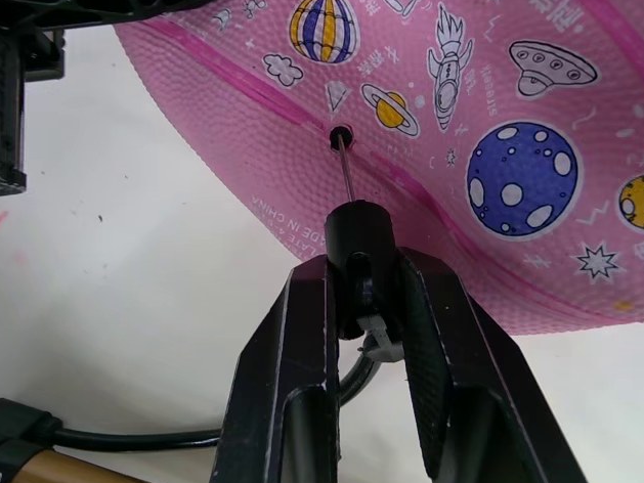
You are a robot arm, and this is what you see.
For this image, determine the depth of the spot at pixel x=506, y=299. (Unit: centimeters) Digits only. 9.3
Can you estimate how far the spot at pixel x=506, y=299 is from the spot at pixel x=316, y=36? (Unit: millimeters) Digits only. 82
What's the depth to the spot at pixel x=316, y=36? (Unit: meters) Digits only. 0.106
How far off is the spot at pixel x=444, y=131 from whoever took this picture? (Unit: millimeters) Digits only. 99
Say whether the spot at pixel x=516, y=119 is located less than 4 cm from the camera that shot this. Nope
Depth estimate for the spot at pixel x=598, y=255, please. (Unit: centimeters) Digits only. 7.5
